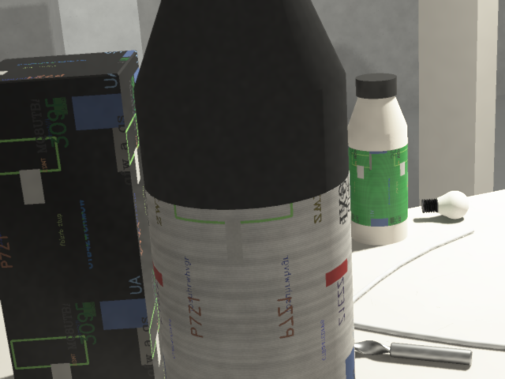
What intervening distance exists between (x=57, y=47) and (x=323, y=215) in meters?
2.10

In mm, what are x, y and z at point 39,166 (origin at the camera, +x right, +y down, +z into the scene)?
(-97, -11, 375)

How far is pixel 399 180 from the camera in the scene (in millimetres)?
609

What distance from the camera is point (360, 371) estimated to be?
0.45m

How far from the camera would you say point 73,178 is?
37.7 cm

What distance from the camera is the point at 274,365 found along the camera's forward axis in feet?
0.95

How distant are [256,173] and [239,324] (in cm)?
5.5

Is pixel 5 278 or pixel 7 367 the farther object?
pixel 7 367

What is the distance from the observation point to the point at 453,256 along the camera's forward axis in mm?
593

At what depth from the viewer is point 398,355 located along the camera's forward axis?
0.46m

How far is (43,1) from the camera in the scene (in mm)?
3280

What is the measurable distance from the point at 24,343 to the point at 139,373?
58 mm

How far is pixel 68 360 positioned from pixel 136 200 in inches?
3.50

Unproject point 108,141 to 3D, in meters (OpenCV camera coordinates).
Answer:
(-0.065, -0.022, 0.372)

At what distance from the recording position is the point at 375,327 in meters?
0.49

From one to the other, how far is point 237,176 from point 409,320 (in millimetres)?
273

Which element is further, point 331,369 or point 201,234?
point 331,369

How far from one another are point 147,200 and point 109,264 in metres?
0.10

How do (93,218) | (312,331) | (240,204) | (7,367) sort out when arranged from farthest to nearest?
(7,367), (93,218), (312,331), (240,204)

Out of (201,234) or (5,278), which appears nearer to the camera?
(201,234)

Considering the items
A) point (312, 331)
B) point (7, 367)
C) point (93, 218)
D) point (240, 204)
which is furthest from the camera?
point (7, 367)

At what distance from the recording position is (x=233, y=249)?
27.6cm

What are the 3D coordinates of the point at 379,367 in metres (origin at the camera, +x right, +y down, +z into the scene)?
(0.070, 0.099, 0.456)
